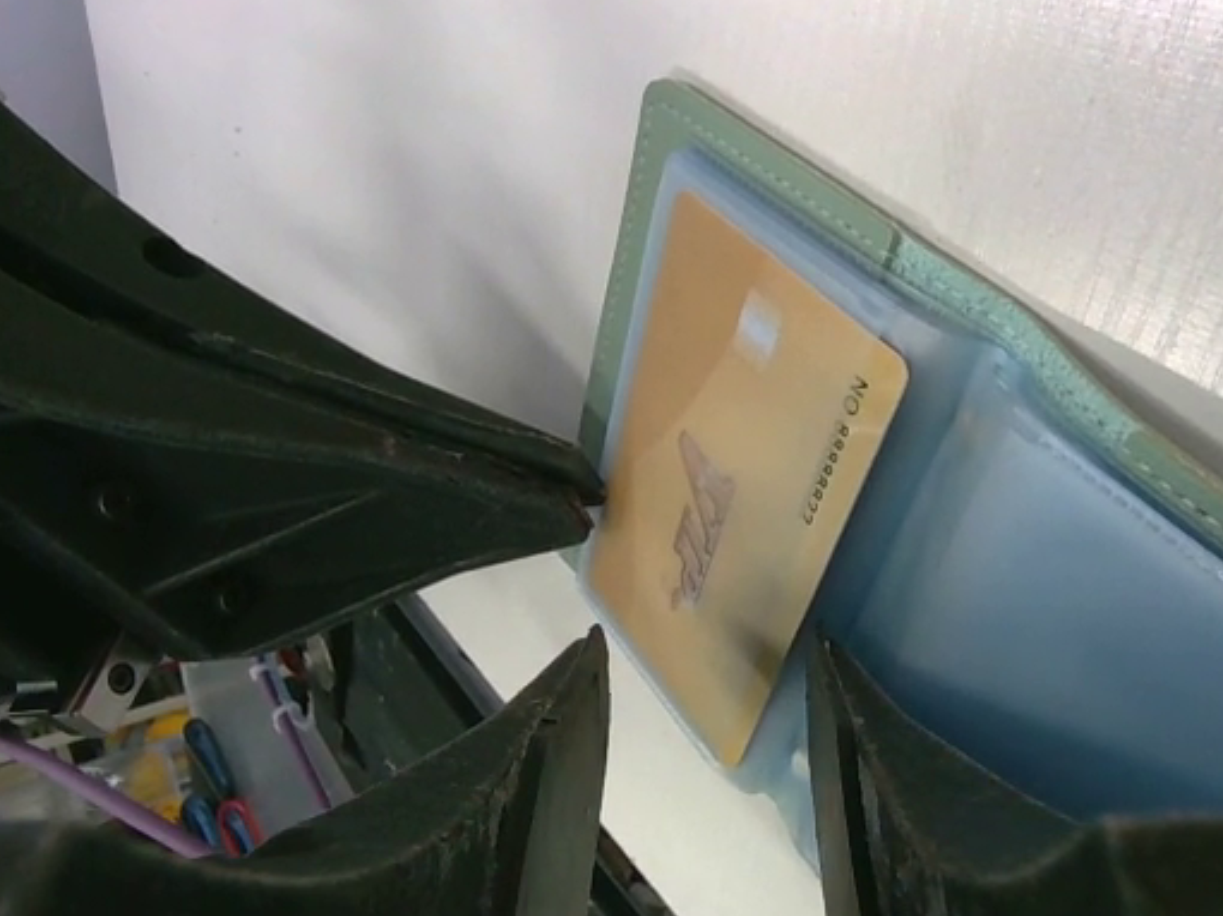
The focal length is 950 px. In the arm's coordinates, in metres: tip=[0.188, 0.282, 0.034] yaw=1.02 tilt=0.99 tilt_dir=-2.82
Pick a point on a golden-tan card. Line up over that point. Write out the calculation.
Golden-tan card: at (763, 401)
Spot straight below the gripper: (759, 643)
Gap right in the picture ≈ 0.003 m
Gap up in the picture ≈ 0.041 m
Picture right, in the arm's axes = (cos(yaw), sin(yaw)) = (cos(1.02), sin(1.02)) = (0.523, 0.852)
Picture up, in the arm's axes = (-sin(yaw), cos(yaw)) = (-0.852, 0.523)
Move = gap right × picture right + gap up × picture up = 0.003 × (0.523, 0.852) + 0.041 × (-0.852, 0.523) = (-0.033, 0.024) m
Target = tip + move = (0.188, 0.282) + (-0.033, 0.024) = (0.155, 0.306) m
Length of the move = √((-0.033)² + 0.024²) = 0.041 m
Already lined up (within 0.02 m)? 0.041 ≥ 0.02, so no
